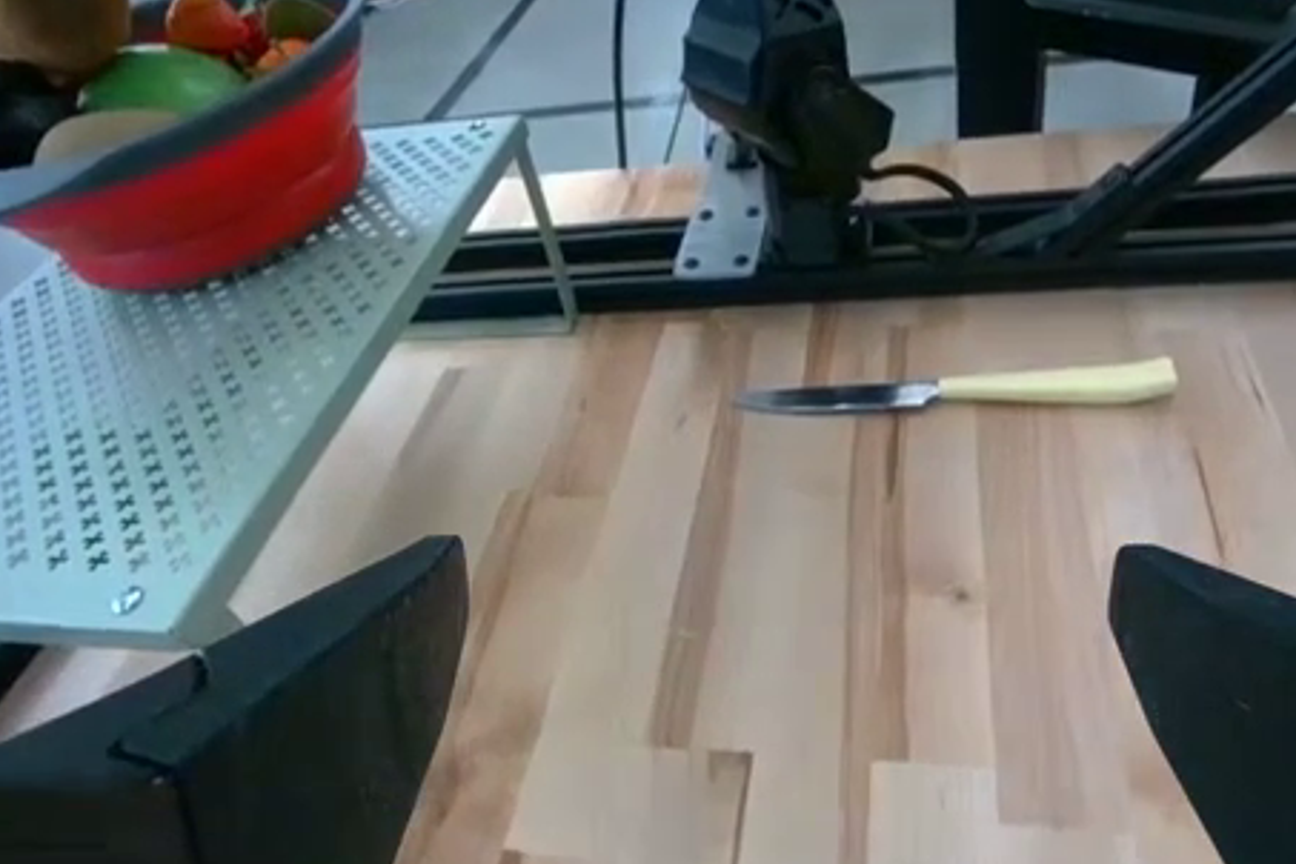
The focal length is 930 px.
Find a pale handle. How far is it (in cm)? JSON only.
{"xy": [1137, 381], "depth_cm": 43.4}
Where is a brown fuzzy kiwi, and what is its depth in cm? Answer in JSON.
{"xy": [44, 12], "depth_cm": 35.8}
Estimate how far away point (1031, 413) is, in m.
0.448
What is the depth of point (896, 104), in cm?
248.1
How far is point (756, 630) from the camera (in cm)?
38.4
